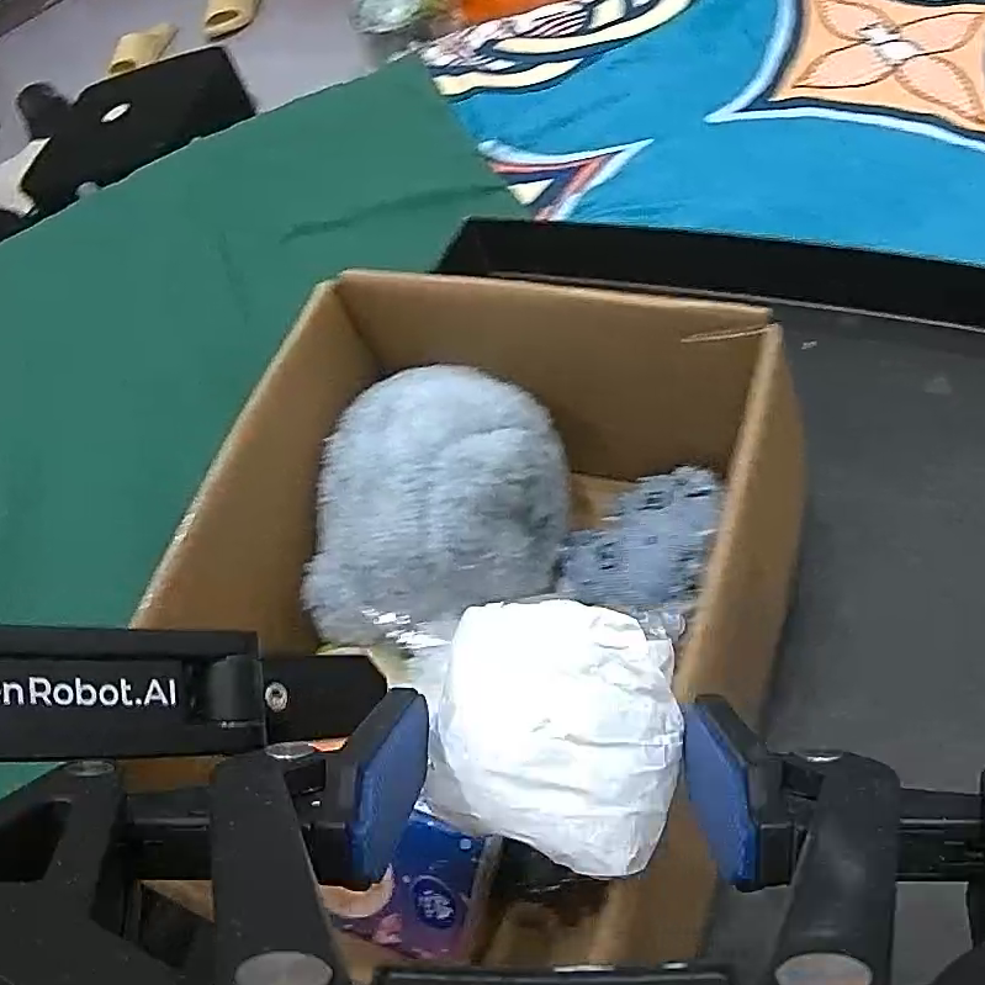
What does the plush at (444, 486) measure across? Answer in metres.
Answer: Around 0.081 metres across.
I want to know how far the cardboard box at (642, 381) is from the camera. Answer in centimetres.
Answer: I'd say 29.0 centimetres.
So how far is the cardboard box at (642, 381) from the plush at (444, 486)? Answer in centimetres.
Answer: Approximately 7.3 centimetres.
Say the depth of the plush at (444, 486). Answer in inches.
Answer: 10.3 inches from the camera.
